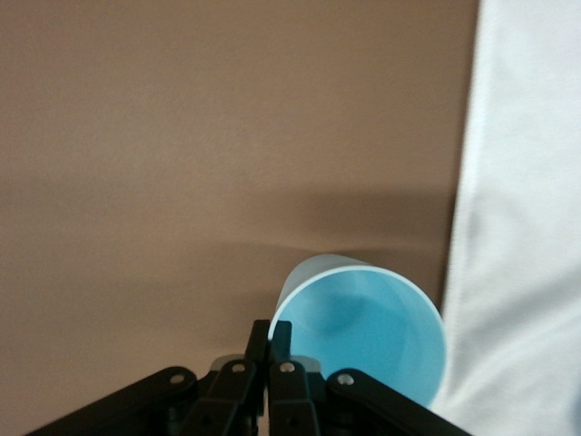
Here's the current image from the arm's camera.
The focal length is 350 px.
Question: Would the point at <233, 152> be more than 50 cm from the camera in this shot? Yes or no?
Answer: no

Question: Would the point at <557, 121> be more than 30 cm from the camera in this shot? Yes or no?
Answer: no

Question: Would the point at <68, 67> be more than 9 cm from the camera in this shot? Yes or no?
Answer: yes

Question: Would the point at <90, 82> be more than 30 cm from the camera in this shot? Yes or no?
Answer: no

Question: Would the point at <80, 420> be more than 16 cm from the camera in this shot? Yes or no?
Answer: no

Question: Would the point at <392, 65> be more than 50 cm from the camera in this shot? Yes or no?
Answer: no

